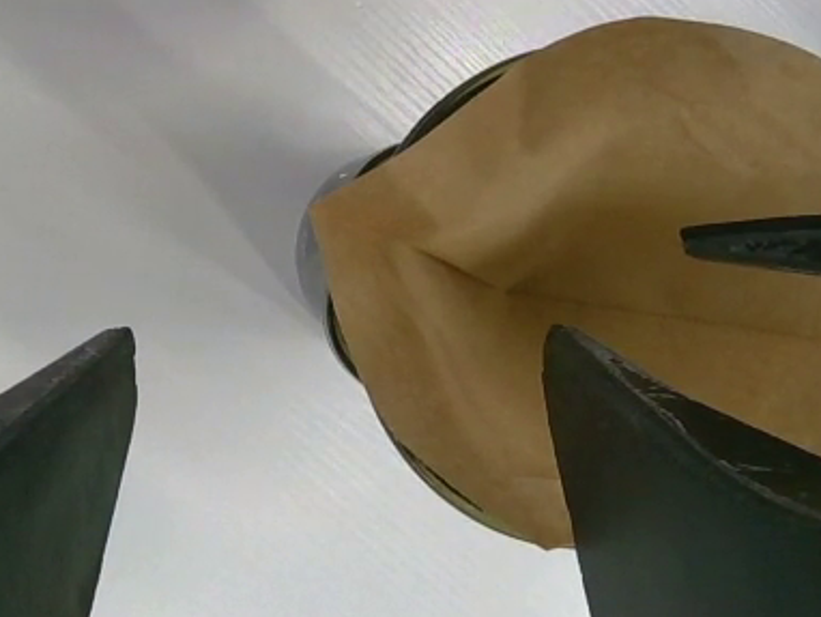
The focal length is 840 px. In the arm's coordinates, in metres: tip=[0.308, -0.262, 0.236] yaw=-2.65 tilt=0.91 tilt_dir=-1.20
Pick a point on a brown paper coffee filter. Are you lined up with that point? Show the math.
Brown paper coffee filter: pixel (536, 216)
Going straight down, the gripper lands at: (268, 295)
Gap right in the image ≈ 0.042 m
Gap up in the image ≈ 0.024 m
Image right, in the arm's axes = (cos(yaw), sin(yaw)) = (cos(-2.65), sin(-2.65)) = (-0.882, -0.472)
Image up, in the arm's axes = (-sin(yaw), cos(yaw)) = (0.472, -0.882)
Move = gap right * image right + gap up * image up = 0.042 * (-0.882, -0.472) + 0.024 * (0.472, -0.882) = (-0.026, -0.041) m
New position = tip + move = (0.308, -0.262) + (-0.026, -0.041) = (0.282, -0.303) m
Distance to move = sqrt((-0.026)^2 + (-0.041)^2) = 0.049 m
Lined up (within 0.02 m)? 0.049 >= 0.02, so no
